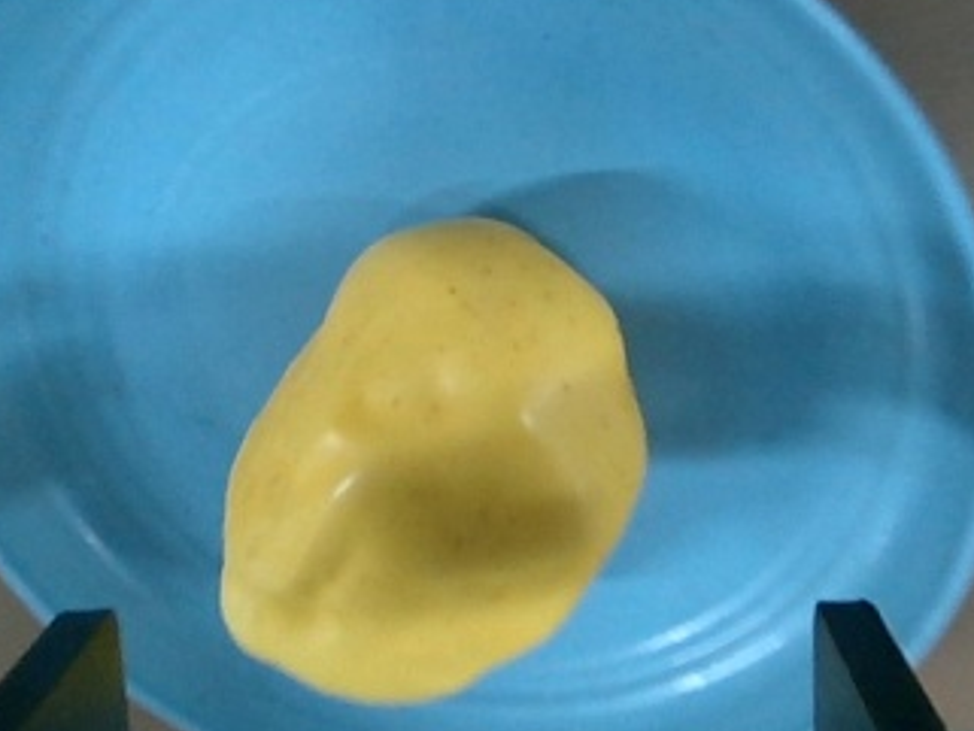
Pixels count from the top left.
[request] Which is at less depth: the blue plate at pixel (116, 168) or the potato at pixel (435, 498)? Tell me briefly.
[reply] Pretty sure it's the potato.
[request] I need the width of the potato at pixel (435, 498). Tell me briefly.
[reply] That'd be about 0.062 meters.
